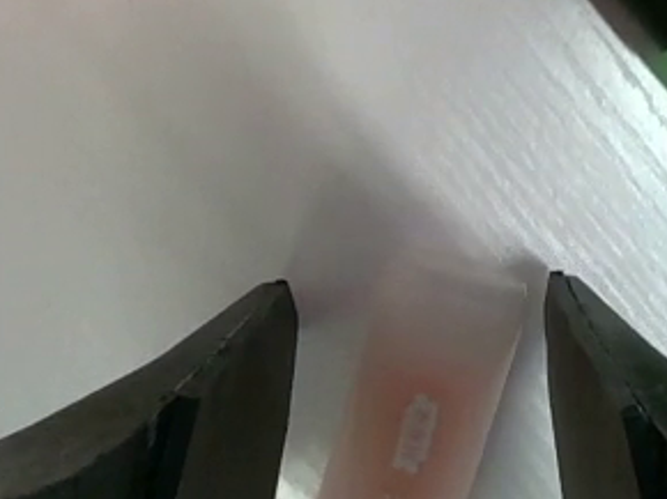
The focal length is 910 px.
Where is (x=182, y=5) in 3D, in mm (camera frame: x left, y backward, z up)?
(23, -143, 38)

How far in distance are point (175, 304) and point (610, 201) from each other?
0.074 metres

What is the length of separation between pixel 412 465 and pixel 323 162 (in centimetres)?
5.4

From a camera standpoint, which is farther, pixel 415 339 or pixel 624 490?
pixel 415 339

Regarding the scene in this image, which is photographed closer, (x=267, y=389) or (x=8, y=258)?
(x=267, y=389)

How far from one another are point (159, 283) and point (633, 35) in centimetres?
8.7

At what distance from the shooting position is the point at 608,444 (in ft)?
0.294

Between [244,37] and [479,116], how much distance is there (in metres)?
0.039

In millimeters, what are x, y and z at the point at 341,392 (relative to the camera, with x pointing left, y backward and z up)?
(-2, -157, -24)

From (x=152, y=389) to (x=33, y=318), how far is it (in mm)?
62

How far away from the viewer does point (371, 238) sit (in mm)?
151

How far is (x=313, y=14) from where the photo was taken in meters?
0.144

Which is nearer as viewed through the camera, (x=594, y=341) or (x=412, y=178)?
(x=594, y=341)

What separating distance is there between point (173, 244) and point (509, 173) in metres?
0.056

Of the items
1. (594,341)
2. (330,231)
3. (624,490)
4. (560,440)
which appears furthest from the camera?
(330,231)

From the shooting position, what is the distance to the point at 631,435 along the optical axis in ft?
0.268

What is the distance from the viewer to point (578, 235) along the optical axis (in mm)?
149

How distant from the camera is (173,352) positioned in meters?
0.113

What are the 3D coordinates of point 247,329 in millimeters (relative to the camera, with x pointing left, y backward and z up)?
(11, -121, -10)

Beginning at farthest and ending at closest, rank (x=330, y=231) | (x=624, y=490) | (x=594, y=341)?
(x=330, y=231) > (x=594, y=341) > (x=624, y=490)

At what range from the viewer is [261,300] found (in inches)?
5.31

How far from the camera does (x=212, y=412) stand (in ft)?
0.336

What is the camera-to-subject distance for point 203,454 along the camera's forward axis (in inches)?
3.88
